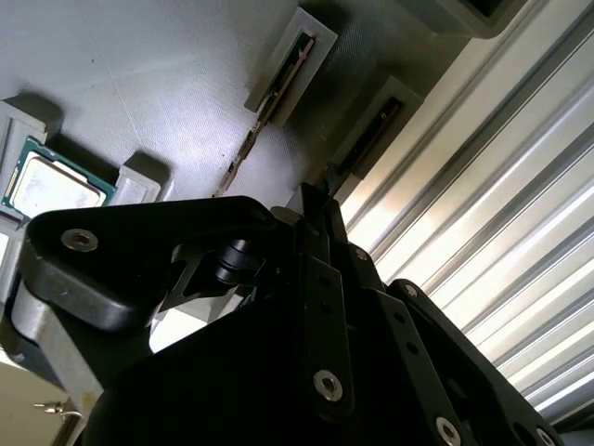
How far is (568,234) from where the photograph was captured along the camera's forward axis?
0.18 meters

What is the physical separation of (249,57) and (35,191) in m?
0.10

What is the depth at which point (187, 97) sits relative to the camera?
14.4cm

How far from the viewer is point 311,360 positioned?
0.07 m

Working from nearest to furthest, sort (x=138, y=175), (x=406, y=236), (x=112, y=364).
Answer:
(x=112, y=364) < (x=138, y=175) < (x=406, y=236)

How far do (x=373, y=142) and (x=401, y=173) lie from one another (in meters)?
0.04

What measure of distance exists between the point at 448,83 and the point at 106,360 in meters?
0.15

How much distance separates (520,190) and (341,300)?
13.0 cm

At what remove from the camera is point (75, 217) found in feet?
0.26

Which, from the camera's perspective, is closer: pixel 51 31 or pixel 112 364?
pixel 112 364

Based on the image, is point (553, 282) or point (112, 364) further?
point (553, 282)

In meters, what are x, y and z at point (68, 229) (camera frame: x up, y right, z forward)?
(-0.001, -0.047, 0.074)

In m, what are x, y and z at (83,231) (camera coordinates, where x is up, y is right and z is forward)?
(-0.002, -0.044, 0.076)

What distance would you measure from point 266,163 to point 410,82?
0.217ft

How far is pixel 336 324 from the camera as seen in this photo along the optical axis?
0.253 ft

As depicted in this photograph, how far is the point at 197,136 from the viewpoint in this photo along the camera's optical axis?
0.497 feet

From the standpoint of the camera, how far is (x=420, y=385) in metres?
0.07

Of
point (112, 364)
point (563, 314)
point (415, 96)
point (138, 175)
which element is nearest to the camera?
point (112, 364)

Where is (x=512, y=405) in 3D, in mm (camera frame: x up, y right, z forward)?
(-39, 46, 77)

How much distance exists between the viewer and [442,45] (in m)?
0.14

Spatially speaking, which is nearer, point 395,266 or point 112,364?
point 112,364

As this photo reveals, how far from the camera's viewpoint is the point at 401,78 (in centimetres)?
14.1

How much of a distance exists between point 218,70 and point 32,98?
0.246 ft
